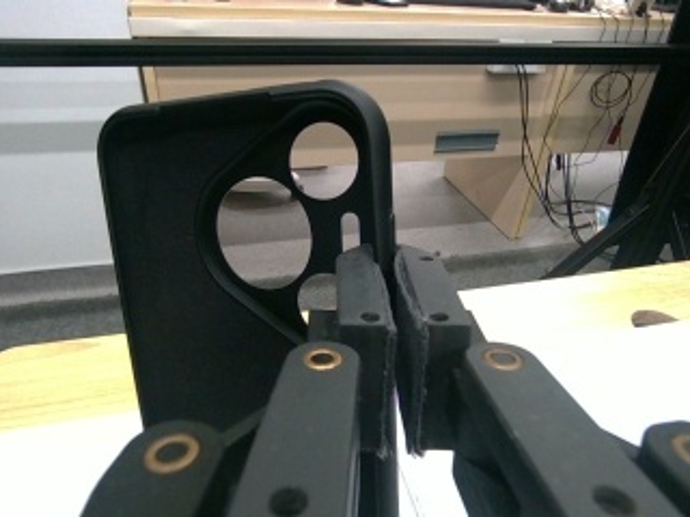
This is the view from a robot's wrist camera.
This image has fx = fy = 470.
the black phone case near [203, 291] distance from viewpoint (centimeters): 16.2
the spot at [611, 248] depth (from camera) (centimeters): 151.8
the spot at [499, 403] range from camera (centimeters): 6.2
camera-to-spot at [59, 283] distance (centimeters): 135.7
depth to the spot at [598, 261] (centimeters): 155.1
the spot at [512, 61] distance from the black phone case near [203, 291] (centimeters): 102.1
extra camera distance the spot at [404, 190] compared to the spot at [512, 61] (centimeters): 104.3
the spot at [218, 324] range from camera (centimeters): 16.3
